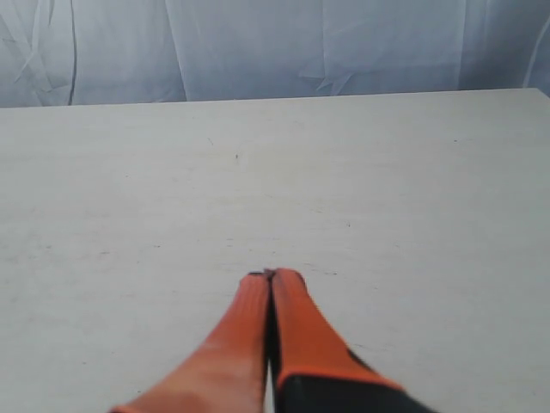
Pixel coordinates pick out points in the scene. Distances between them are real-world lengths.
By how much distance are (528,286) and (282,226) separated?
0.207 meters

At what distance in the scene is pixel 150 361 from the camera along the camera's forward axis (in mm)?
295

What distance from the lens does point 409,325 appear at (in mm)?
307

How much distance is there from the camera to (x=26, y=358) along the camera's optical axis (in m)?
0.304

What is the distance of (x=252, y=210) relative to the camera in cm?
43.0

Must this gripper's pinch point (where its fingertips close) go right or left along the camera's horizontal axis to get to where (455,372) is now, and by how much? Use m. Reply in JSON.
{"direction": "right", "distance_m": 0.118}

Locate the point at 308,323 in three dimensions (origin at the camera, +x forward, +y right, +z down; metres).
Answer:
(0.087, 0.007, 0.028)

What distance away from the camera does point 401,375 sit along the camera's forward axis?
276 millimetres

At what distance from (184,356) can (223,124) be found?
1.196 ft

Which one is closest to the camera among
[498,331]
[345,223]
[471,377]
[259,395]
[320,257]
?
[259,395]

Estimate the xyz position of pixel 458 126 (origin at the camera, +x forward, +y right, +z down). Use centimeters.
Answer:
(54.9, 23.8, -8.0)

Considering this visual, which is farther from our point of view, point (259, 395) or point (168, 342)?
point (168, 342)

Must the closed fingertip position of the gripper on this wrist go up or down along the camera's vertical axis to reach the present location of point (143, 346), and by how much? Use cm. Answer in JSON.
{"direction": "down", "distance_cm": 8.1}

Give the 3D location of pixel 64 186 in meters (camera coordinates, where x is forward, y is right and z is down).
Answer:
(0.488, -0.239, -0.003)

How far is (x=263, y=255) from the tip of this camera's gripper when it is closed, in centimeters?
25.7

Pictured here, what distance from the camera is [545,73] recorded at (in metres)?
0.663

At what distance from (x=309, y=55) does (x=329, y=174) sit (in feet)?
0.888

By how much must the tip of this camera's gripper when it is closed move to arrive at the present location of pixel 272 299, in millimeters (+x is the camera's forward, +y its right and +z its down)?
(-23, 0, -6)

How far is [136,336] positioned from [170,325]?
2.5 cm

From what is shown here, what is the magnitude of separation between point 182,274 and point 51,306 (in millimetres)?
104

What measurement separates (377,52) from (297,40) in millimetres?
125

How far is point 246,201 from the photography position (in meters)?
0.443

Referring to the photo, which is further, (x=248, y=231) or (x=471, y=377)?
(x=248, y=231)

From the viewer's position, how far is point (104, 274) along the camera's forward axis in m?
0.368

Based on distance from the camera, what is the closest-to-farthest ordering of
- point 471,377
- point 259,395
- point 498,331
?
point 259,395 → point 471,377 → point 498,331

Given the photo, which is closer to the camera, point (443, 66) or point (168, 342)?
point (168, 342)

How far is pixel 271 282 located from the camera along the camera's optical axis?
4.23 inches
